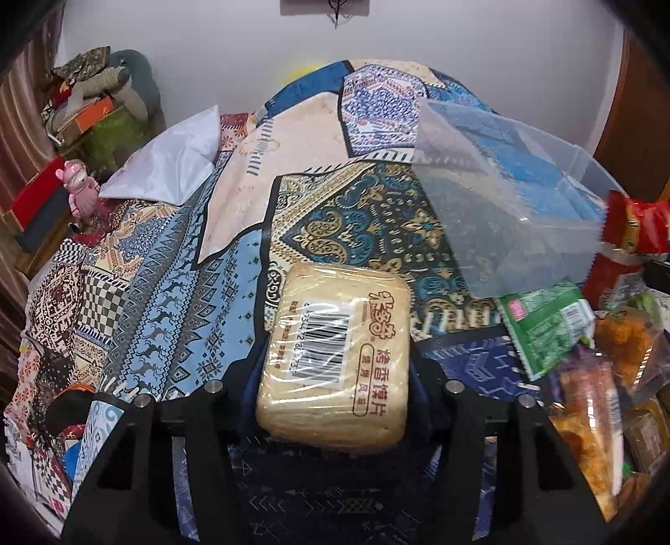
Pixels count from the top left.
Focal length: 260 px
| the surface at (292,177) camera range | 23.2 cm. |
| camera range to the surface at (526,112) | 104.9 cm. |
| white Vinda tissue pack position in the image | Not in this picture. |
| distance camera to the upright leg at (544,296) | Can't see any upright leg. |
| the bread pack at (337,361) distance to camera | 8.8 cm. |
